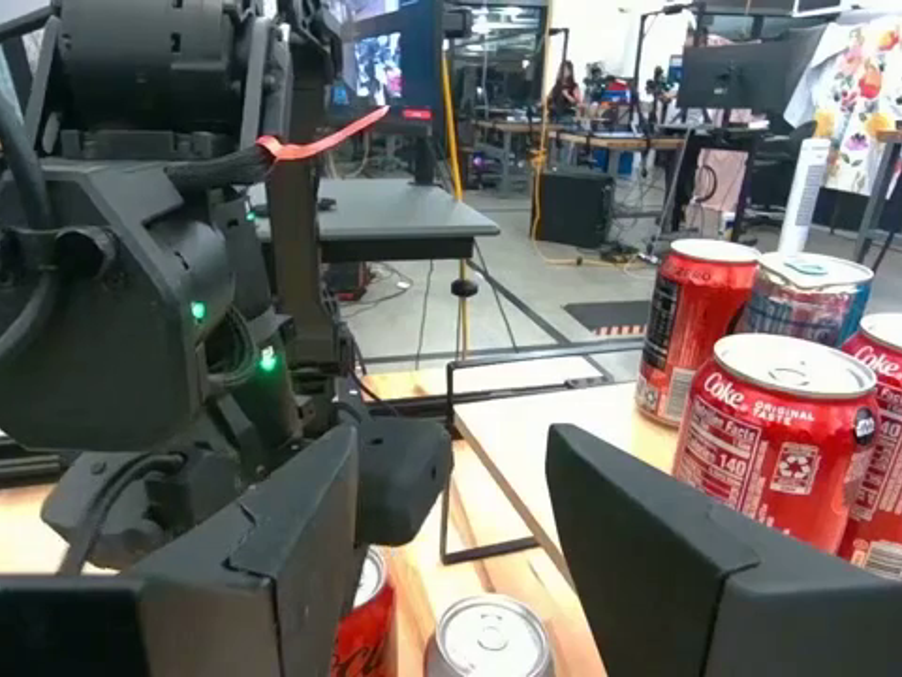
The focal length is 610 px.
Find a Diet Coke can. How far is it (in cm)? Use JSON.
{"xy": [709, 269], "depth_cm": 37.5}
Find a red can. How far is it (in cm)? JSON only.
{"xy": [775, 442], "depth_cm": 22.0}
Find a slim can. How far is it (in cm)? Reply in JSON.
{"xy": [812, 288], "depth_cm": 30.3}
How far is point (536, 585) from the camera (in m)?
0.484
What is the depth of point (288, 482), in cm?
8.0
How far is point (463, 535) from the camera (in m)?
0.535
